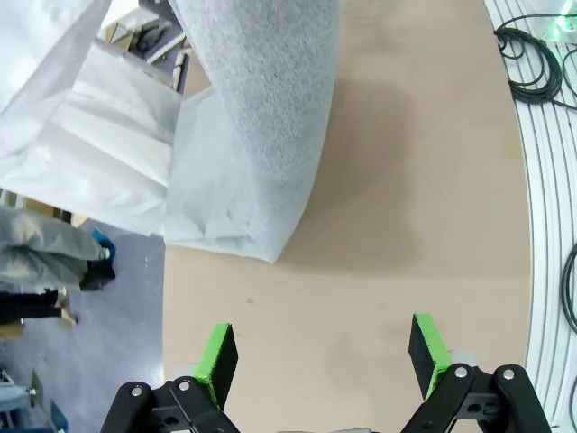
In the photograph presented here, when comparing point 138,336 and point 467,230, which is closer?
point 467,230

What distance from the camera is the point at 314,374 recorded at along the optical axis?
1.429ft

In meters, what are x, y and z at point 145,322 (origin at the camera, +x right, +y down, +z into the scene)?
(-0.831, 0.600, 1.723)

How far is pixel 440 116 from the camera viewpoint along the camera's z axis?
412 millimetres

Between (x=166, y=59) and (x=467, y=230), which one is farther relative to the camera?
(x=166, y=59)

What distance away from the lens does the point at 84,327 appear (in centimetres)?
196.3

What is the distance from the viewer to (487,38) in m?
0.39

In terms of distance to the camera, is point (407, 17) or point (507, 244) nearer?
point (507, 244)

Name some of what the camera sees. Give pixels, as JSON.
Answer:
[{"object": "pants", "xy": [261, 117]}]

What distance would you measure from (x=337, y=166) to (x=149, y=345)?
1.71 metres

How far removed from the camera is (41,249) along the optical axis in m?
1.53

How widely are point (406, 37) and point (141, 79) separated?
1.628ft

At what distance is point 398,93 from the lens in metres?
0.44

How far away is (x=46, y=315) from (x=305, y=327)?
7.600 feet

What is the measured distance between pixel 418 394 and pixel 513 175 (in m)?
0.32

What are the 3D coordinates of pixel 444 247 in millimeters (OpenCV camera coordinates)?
(204, 36, 391)

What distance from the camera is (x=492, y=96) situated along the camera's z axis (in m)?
0.38

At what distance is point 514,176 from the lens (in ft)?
1.19
